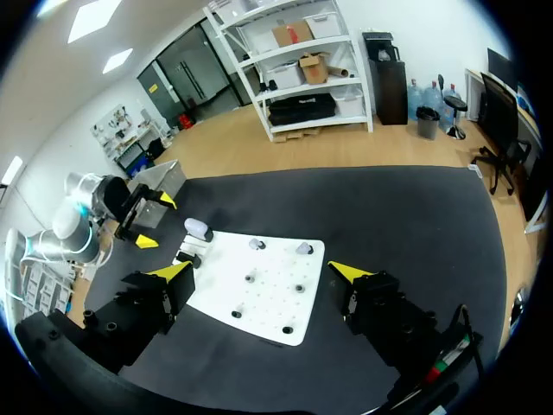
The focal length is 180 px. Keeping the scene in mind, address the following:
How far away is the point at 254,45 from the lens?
1.349 meters

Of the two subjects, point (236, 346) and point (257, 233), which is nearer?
point (236, 346)

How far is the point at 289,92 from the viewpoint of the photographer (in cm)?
154.5

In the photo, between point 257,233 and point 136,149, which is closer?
point 257,233

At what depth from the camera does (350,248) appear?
247mm

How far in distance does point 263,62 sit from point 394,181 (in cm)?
214.5

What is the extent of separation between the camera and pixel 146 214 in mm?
449

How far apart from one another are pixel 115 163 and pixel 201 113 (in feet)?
8.285

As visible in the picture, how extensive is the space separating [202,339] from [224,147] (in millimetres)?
2520

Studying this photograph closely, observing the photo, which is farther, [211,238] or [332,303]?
[211,238]

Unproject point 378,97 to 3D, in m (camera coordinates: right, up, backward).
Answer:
(1.204, 1.121, -1.455)

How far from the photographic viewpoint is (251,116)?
9.724ft

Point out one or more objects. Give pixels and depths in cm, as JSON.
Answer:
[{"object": "case", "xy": [198, 227], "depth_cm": 33.3}, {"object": "board", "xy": [259, 290], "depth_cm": 25.1}]

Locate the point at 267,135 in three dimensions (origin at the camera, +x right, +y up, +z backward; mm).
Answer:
(20, 847, -2236)

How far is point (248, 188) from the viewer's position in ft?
1.423

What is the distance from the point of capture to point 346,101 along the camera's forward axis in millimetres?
1457

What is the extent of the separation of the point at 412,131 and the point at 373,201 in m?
1.844

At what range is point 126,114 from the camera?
10.679 feet
